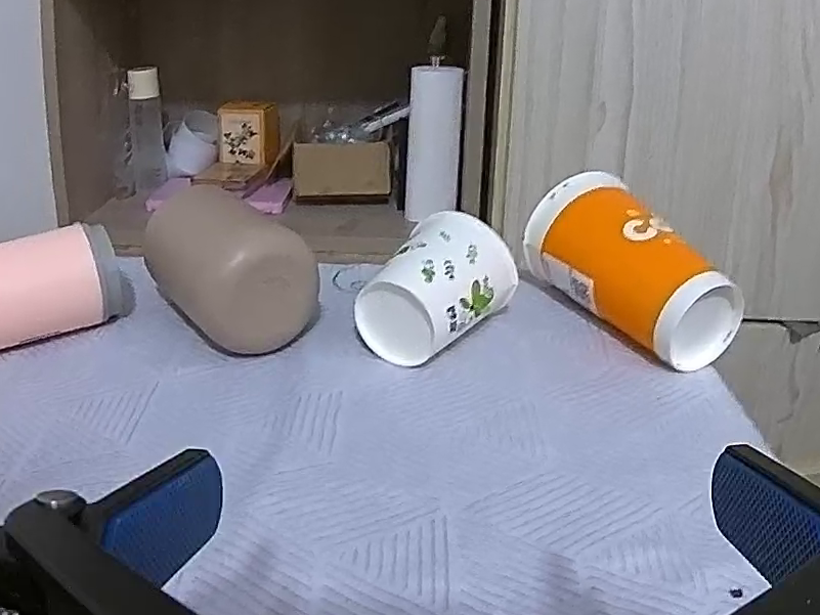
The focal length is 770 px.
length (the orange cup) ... 6 inches
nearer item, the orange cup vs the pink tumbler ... the pink tumbler
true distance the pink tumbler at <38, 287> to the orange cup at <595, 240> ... 13 inches
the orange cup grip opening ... 3 inches
